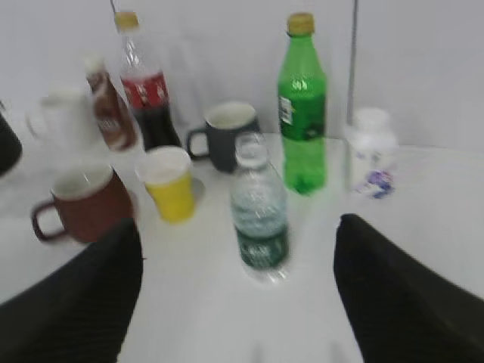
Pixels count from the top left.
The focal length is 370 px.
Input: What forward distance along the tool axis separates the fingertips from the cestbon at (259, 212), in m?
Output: Roughly 0.202 m ahead of the tips.
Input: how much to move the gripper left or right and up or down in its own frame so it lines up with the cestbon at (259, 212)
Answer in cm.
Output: Move 2.2 cm to the right and 11.0 cm down.
